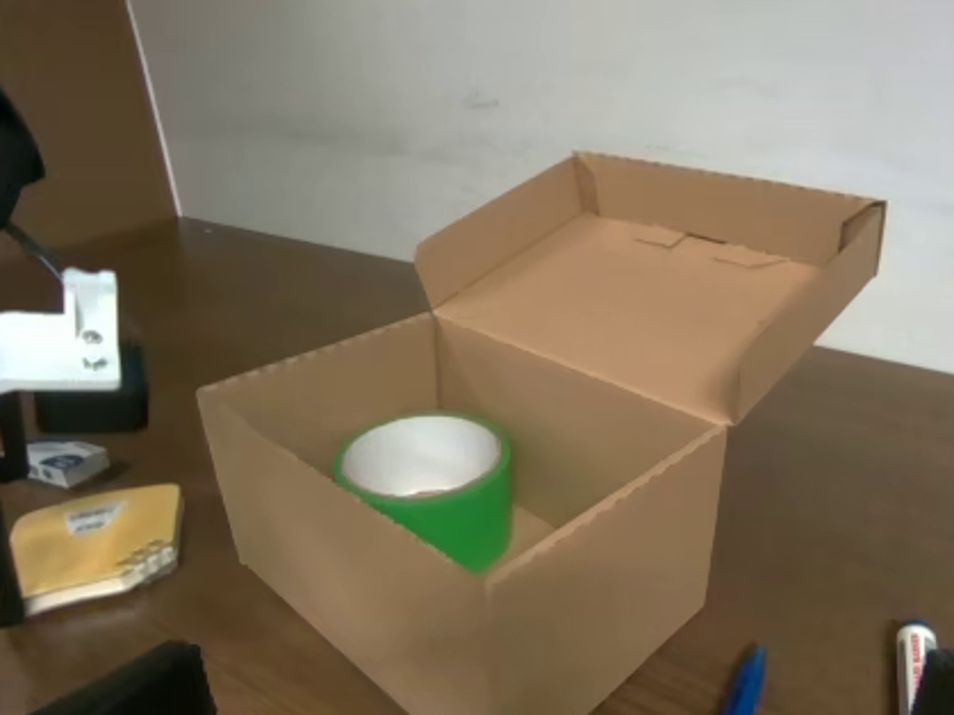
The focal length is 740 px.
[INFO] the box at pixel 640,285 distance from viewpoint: 40.3 centimetres
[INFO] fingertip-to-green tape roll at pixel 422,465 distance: 30.2 centimetres
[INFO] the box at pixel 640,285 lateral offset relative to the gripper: right 3.9 centimetres
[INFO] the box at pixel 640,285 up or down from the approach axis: down
